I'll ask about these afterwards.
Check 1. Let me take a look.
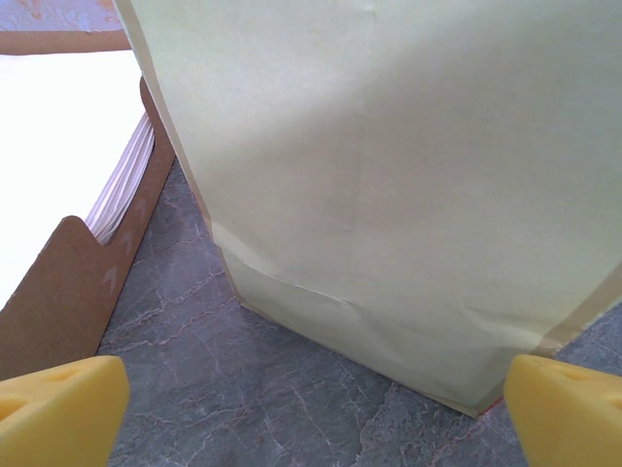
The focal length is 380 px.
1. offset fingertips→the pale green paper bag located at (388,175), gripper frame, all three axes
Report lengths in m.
right 0.015, then up 0.049, then forward 0.006
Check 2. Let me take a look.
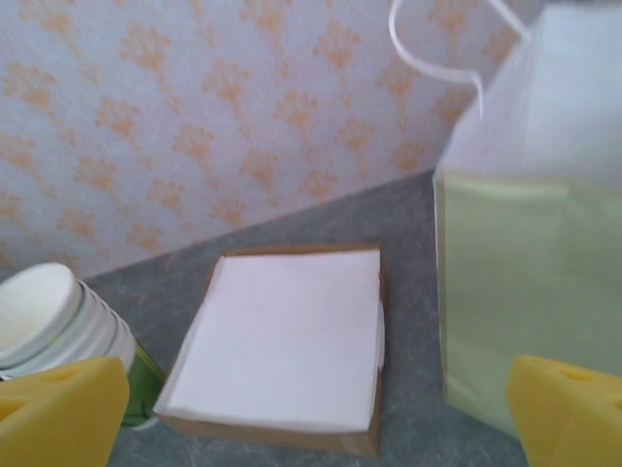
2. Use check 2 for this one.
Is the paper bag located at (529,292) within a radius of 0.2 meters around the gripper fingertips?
Yes
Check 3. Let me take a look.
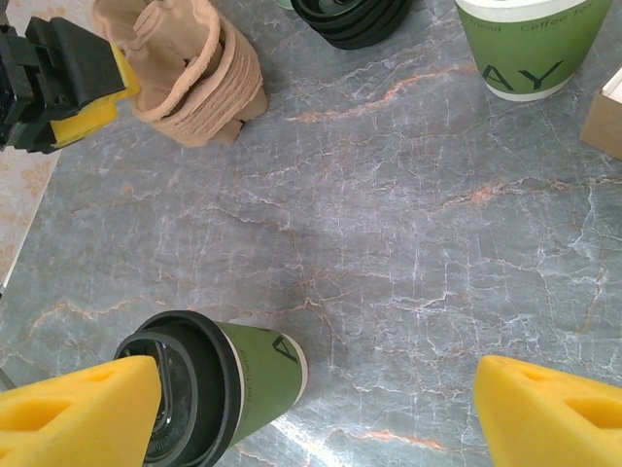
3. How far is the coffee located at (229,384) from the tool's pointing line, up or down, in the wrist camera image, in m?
down 0.083
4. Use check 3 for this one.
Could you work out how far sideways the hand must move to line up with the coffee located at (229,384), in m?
left 0.044
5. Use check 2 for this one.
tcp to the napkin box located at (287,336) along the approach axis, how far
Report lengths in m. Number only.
0.237
